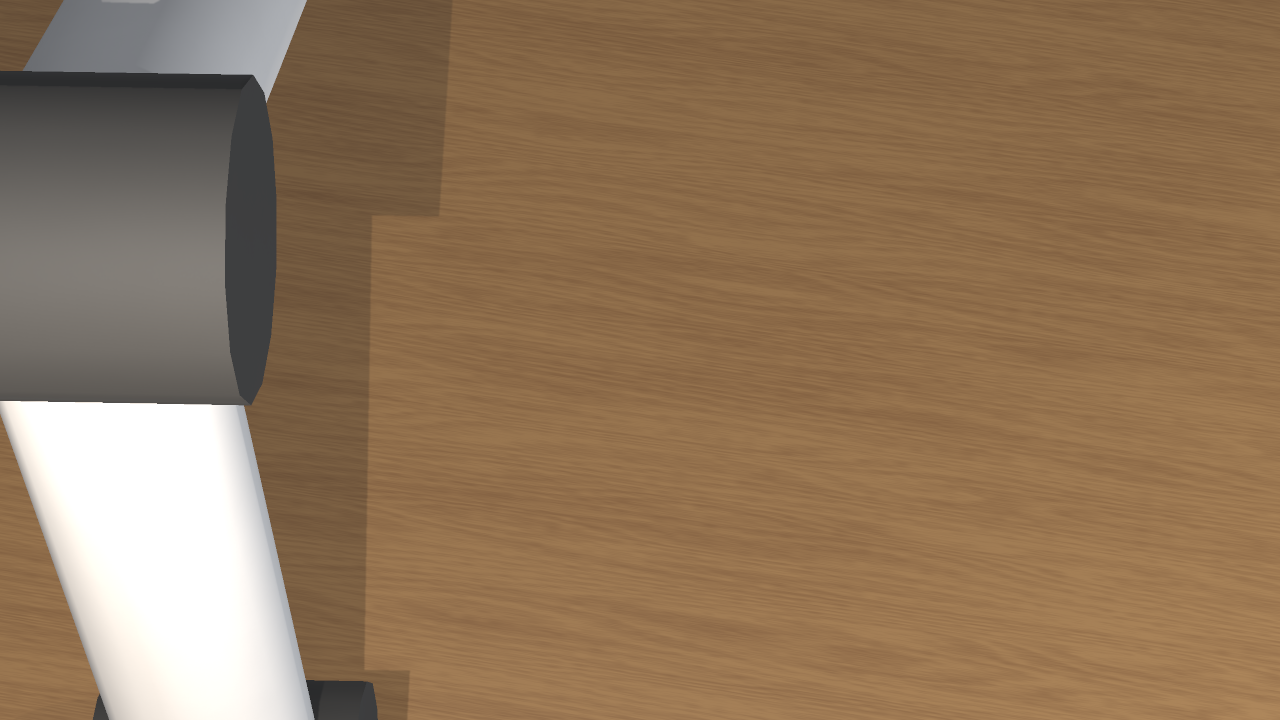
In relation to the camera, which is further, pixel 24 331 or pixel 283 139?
pixel 283 139

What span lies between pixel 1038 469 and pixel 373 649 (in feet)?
1.073

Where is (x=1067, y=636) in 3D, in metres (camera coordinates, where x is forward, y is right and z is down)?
(1.328, 0.200, 0.129)

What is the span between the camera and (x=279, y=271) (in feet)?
4.606

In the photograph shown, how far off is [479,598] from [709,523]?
11.5 centimetres

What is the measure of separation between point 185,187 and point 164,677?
0.258 m

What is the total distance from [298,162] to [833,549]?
333 millimetres

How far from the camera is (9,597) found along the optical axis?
4.404 ft

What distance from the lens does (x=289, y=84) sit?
144.3 cm

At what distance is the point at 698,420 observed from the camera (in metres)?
1.371

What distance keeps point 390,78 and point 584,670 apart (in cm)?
32.7

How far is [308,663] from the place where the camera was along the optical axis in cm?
132.8

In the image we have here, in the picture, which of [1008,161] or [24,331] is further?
[1008,161]

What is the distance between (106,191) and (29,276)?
32 millimetres

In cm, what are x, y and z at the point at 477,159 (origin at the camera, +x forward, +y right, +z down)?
(142.6, -8.1, -10.0)

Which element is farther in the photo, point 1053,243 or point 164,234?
point 1053,243

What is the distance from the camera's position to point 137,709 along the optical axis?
3.352 ft

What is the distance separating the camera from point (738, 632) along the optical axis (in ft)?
4.367

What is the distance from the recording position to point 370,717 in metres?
1.171

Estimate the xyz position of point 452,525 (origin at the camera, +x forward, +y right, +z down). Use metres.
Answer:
(1.353, -0.089, 0.079)

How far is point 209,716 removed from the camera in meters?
1.024
